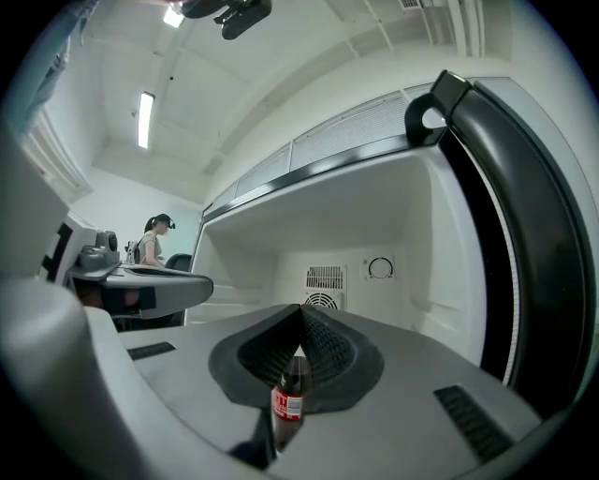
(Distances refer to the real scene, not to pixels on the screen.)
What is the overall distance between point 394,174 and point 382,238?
15.0 centimetres

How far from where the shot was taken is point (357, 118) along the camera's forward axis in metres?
0.864

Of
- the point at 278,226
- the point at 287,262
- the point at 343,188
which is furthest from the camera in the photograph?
the point at 287,262

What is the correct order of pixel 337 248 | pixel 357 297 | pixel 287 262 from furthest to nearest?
pixel 287 262
pixel 337 248
pixel 357 297

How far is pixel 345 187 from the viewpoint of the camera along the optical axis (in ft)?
0.407

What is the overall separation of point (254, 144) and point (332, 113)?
1.416m

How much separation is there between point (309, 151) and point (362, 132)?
470mm

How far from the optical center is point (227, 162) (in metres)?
2.627

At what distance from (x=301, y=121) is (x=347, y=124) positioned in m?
0.651

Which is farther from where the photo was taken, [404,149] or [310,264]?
[310,264]

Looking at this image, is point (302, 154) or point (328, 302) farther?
point (302, 154)

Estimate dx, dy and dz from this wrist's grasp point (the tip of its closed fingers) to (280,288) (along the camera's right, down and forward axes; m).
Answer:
(-0.048, 0.091, 0.267)

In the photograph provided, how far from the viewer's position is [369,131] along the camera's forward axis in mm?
783

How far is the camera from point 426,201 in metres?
0.085

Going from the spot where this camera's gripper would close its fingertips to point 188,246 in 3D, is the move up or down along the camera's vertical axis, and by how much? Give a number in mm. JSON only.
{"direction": "down", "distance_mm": 197}

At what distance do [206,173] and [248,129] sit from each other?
189.6cm

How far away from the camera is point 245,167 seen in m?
1.920

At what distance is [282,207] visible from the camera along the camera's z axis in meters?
0.169

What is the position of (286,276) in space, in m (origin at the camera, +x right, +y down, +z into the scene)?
(-0.037, 0.109, 0.373)

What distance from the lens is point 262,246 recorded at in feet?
1.072

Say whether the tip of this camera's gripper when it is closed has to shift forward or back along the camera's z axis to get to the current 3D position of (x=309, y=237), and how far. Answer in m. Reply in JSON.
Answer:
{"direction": "forward", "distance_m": 0.147}

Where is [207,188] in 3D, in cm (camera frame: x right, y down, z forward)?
(-252.7, -126.6, 334.6)

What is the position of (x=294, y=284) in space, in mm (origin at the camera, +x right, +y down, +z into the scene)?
(-16, 125, 351)

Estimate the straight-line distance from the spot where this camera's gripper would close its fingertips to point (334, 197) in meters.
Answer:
0.107

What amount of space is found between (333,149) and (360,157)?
1044 mm

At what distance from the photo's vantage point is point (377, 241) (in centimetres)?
23.8

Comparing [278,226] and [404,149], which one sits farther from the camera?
[278,226]
